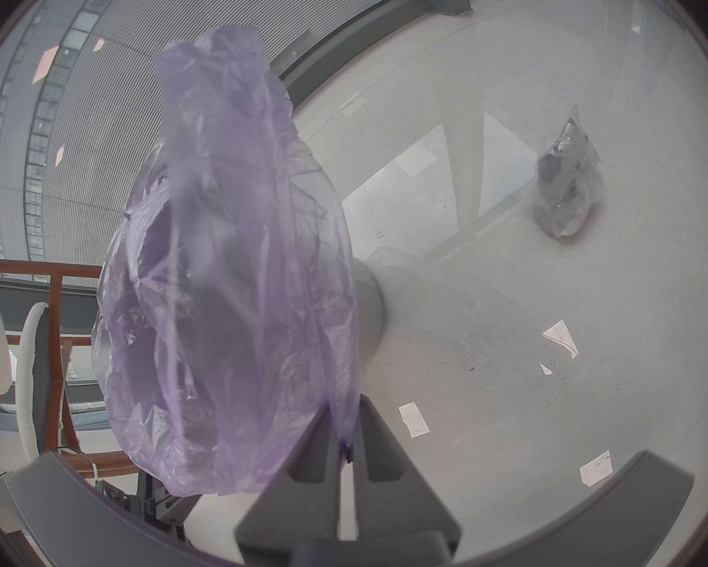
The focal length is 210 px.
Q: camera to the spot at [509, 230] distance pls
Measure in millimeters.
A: 201
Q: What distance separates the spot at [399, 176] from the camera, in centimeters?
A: 27.0
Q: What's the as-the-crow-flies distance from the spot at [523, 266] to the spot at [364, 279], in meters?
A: 0.190
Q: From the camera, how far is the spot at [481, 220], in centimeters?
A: 21.7
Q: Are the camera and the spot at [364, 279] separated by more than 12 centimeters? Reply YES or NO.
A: YES
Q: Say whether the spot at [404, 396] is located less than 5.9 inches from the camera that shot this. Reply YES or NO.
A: NO
